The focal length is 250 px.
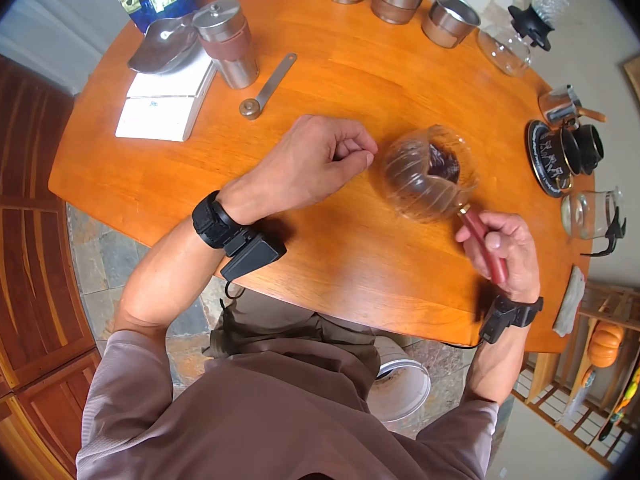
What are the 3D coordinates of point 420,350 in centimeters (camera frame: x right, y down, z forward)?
(49.3, 54.2, 104.7)

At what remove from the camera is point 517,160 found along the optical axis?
0.932 feet

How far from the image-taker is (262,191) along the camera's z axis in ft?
0.671

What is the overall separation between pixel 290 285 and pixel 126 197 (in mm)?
259

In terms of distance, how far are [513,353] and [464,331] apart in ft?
0.293

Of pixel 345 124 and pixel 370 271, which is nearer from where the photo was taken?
pixel 345 124

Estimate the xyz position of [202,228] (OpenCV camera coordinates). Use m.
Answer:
(-0.101, -0.009, 0.195)

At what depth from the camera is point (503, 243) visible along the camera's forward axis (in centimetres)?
18.6

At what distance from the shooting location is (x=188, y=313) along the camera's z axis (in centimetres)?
99.0

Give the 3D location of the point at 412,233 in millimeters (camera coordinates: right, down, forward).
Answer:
(111, -7, 281)

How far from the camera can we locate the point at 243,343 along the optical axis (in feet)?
1.250

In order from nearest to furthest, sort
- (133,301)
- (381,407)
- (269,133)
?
(133,301) < (269,133) < (381,407)

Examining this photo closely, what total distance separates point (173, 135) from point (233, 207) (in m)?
0.146

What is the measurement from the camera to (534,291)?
206 millimetres

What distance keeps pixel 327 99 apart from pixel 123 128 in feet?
0.935

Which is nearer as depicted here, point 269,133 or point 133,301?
point 133,301

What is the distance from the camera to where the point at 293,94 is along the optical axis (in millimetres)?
267

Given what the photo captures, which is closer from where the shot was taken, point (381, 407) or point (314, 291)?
point (314, 291)

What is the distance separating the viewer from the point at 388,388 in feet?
3.059

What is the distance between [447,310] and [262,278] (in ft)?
0.781

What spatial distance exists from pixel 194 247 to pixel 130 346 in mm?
130

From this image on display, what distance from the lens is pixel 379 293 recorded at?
0.281 meters

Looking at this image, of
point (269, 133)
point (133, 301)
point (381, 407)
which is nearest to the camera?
point (133, 301)
